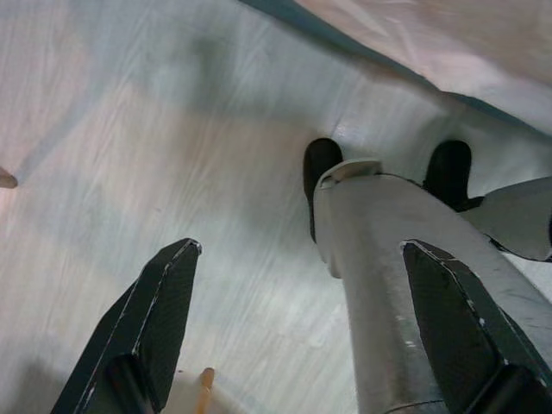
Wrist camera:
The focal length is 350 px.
Question: What's the 3D distance the spot at (216,15) to the spot at (23,353)?
A) 406 millimetres
B) 785 millimetres
Answer: B

Question: What's farther from the viewpoint: the spot at (290,197) or the spot at (467,310)?
A) the spot at (467,310)
B) the spot at (290,197)
Answer: B

Question: Any idea how far the spot at (467,310) is from the spot at (484,386)?
Answer: 15 millimetres.

Question: Can you tell how far the spot at (484,386) is from the camera?
A) 72 millimetres
B) 49 millimetres
Answer: A

Question: Estimate the distance from the camera to the spot at (487,385).
A) 72 millimetres
B) 44 millimetres
C) 27 millimetres
Answer: A

Question: From the camera, how far is the spot at (216,15)?
A) 368 millimetres
B) 570 millimetres
C) 881 millimetres
Answer: B

Question: How far is the spot at (487,385) located from the spot at (290,197)?
A) 366 millimetres
B) 241 millimetres
C) 558 millimetres
Answer: C

